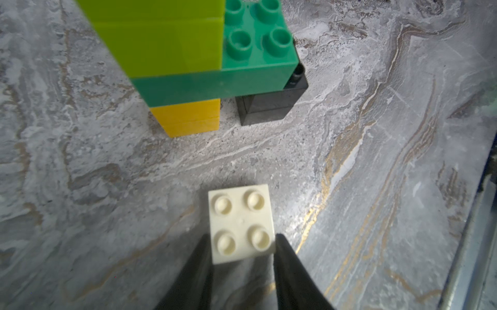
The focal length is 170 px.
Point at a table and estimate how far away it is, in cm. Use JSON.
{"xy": [80, 187], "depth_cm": 9.3}
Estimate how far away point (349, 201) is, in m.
0.121
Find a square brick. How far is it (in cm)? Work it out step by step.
Location: (240, 223)
Edge pixels: (209, 227), (272, 220)
Size in the image = √((272 − 209)² + (227 − 220)²) = 63 px
Real size ≈ 3.2 cm
Depth = focal length × real size ÷ size in the image = 170 × 3.2 ÷ 63 = 8.6 cm
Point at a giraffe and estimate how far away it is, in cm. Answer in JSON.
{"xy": [175, 45], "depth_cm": 4.8}
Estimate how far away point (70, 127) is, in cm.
10.0
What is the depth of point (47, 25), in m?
0.112
